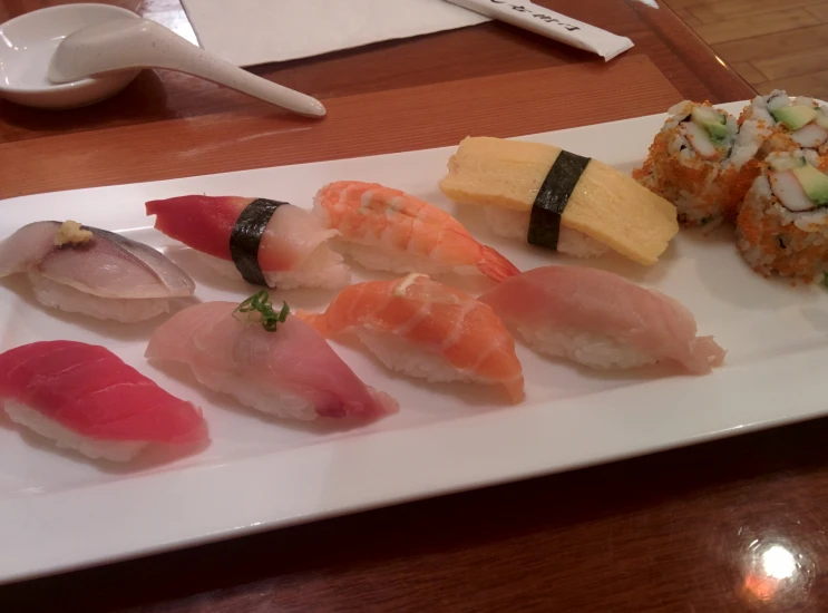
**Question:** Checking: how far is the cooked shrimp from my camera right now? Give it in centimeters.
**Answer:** Roughly 31.0 cm from the viewpoint.

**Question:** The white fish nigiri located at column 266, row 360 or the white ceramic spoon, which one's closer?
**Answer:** The closer one is the white fish nigiri.

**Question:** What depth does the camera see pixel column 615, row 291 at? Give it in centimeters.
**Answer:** Estimated at 28.8 cm.

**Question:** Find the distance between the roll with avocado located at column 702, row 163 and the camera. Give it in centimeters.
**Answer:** About 31.7 cm from the camera.

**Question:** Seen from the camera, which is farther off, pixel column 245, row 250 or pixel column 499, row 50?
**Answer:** Looks like pixel column 499, row 50.

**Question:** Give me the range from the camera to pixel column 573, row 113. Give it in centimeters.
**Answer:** 39.6 cm, roughly.

